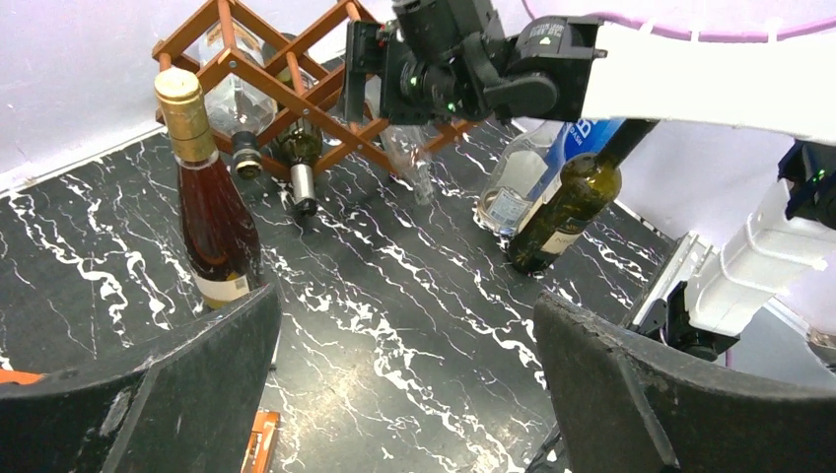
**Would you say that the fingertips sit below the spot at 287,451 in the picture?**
No.

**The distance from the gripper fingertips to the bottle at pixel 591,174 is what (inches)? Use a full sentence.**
Measured at the fingertips, my distance to the bottle at pixel 591,174 is 16.5 in.

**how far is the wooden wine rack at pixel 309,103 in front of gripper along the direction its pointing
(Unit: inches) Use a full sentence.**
Ignoring sideways offset, the wooden wine rack at pixel 309,103 is ahead of the fingertips along the gripper's axis by 15.0 in.

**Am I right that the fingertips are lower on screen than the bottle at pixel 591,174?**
Yes.

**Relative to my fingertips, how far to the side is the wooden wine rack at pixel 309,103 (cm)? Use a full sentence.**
Taken left-right from the claw, the wooden wine rack at pixel 309,103 is located 12.2 cm to the left.

